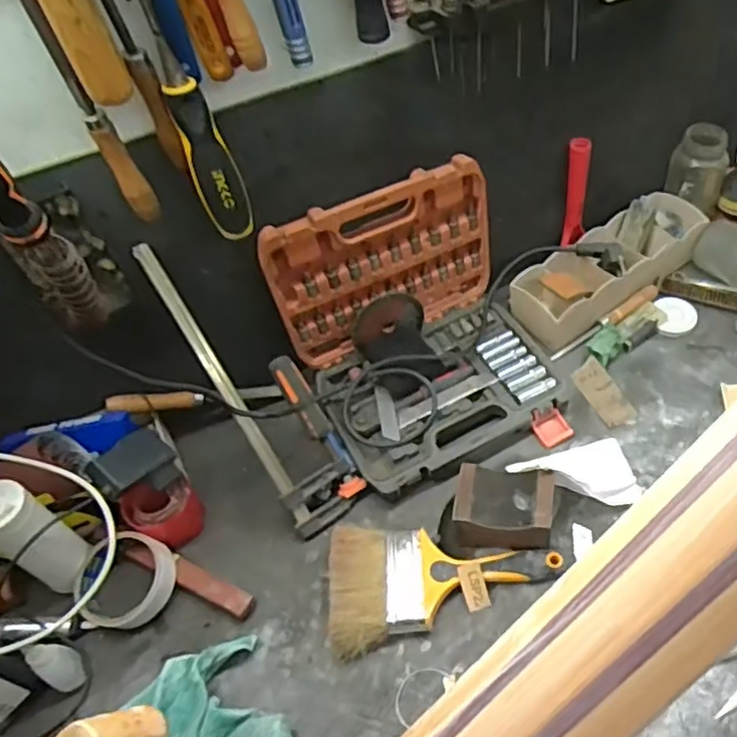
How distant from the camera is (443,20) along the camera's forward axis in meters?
0.576

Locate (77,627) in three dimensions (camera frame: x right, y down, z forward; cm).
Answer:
(-25.8, 24.3, 65.7)

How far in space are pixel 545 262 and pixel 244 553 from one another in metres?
0.480

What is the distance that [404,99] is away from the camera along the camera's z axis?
2.129 ft

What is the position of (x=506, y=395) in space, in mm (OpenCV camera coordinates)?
(162, 32, 725)

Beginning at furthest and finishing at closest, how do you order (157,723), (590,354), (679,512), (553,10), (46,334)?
1. (590,354)
2. (46,334)
3. (553,10)
4. (157,723)
5. (679,512)

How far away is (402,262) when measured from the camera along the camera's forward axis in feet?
2.440

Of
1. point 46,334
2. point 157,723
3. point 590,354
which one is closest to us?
point 157,723

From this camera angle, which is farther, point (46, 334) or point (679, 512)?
point (46, 334)

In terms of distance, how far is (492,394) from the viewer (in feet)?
2.406

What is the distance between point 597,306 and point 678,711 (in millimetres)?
444

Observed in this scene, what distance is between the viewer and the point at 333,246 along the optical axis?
27.21 inches

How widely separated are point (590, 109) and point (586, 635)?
2.251ft

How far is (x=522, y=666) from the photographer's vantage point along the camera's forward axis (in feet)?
0.631

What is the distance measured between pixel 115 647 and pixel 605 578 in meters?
0.598

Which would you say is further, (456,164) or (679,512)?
(456,164)

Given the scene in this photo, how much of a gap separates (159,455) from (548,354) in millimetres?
434

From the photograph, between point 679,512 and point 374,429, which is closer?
point 679,512

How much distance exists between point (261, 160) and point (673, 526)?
535mm

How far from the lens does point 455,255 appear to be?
77.9 centimetres

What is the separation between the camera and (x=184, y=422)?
2.625ft

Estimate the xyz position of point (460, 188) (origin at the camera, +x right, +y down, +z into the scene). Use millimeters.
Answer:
(105, -187, 703)

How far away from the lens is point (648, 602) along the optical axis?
16.6 centimetres
